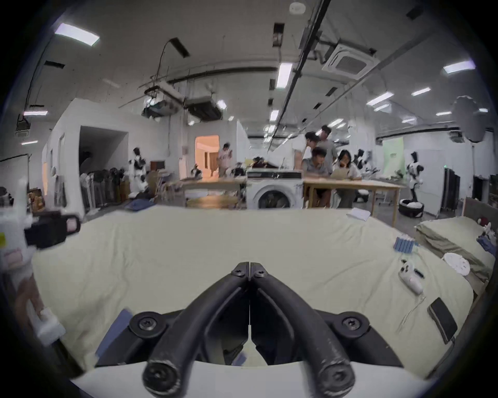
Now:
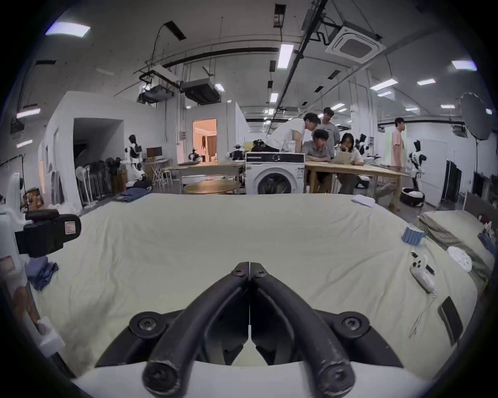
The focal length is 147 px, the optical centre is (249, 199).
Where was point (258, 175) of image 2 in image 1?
[259, 191]
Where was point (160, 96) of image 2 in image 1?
[164, 111]
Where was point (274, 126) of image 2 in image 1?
[274, 142]
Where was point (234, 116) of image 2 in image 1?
[235, 133]
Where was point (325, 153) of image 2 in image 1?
[324, 169]
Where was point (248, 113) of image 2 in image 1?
[249, 129]
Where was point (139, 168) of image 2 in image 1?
[143, 180]
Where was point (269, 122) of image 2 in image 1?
[270, 139]
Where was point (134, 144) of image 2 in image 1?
[138, 157]
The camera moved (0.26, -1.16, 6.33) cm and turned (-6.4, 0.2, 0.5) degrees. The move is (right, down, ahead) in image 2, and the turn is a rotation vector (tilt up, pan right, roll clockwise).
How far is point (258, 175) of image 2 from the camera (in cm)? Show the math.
Match in image 1: (259, 191)
Lens distortion: small
With the camera's turn undone = (259, 191) rotated by (6.4, -0.2, -0.5) degrees = (258, 174)
Shift in y = 174 - 175 = -1 px, too small to triangulate
Depth ~ 141.1 cm
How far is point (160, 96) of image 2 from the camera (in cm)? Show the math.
Match in image 1: (164, 111)
Lens distortion: too large to triangulate
Depth ~ 405.0 cm
